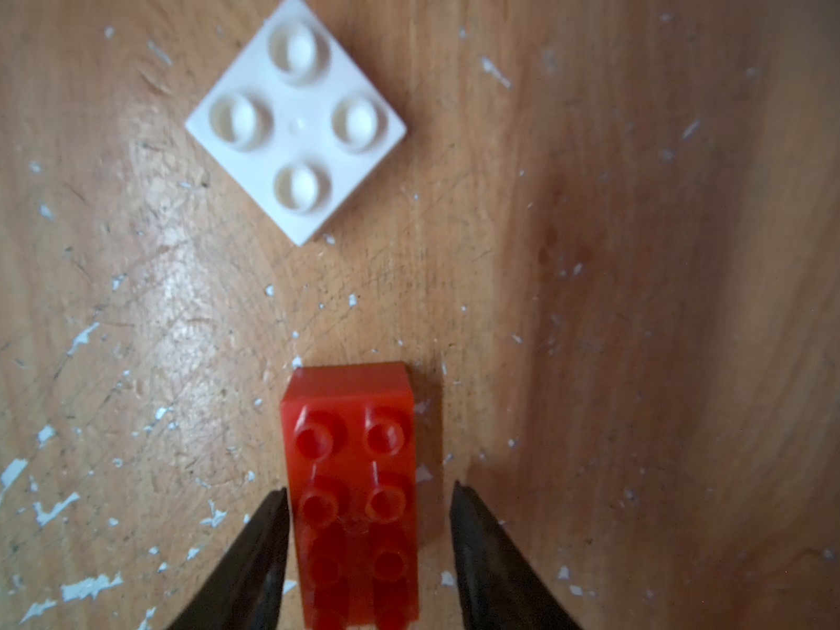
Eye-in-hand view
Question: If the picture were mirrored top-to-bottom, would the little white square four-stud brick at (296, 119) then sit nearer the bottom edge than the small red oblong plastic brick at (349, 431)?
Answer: Yes.

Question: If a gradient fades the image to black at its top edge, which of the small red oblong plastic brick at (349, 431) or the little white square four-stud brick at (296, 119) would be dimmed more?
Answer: The little white square four-stud brick.

